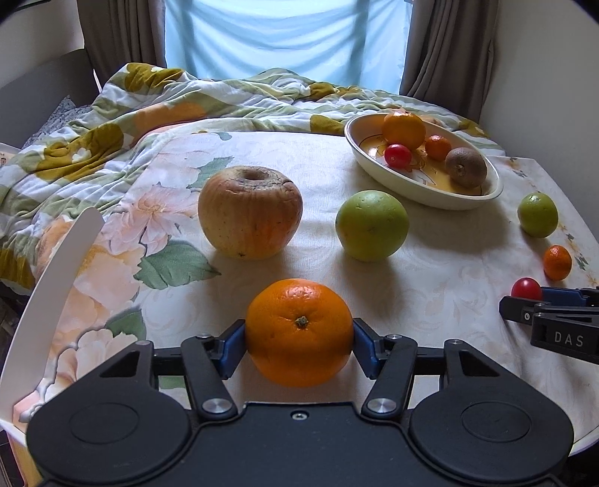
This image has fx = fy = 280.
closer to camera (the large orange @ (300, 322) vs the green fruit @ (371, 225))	the large orange
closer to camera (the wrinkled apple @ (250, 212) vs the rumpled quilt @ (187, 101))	the wrinkled apple
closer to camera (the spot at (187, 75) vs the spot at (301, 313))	the spot at (301, 313)
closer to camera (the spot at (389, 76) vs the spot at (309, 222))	the spot at (309, 222)
